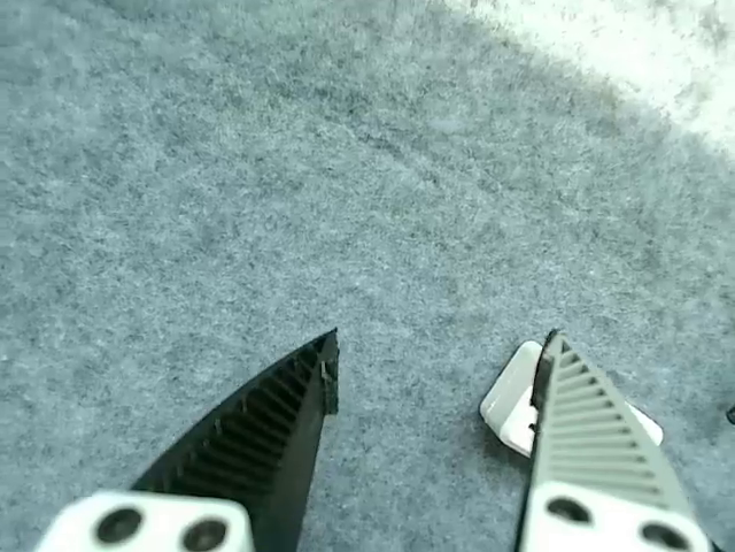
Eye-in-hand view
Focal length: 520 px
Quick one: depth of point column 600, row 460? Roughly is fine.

3 inches.

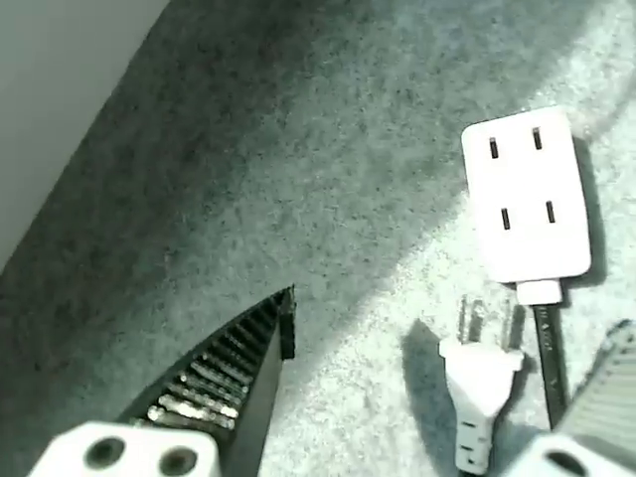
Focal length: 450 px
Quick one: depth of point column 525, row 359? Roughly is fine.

5 inches.

